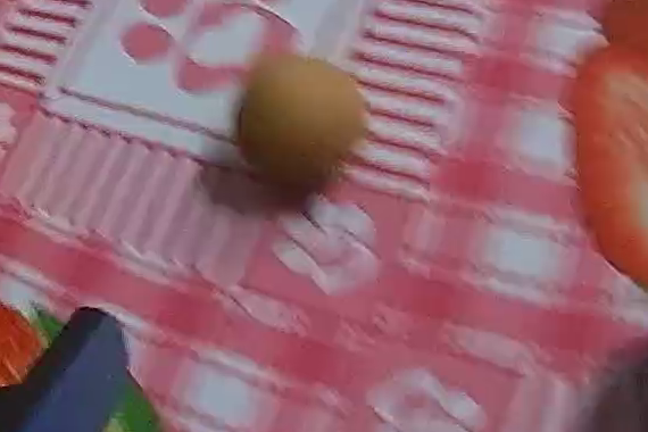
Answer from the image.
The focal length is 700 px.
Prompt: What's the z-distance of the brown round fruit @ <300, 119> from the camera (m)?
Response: ~0.129m.

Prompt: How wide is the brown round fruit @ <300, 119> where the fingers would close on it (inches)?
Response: ~1.0in.

